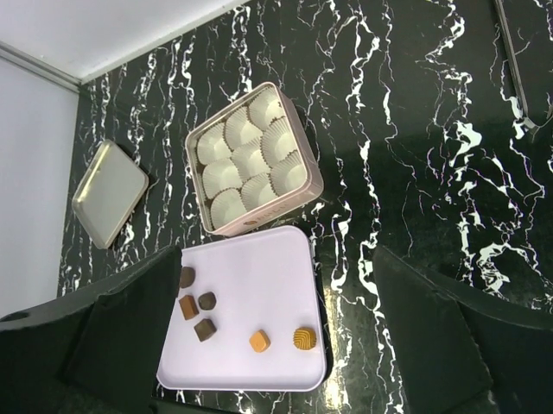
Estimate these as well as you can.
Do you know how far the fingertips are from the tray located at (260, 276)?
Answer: 36.7 cm.
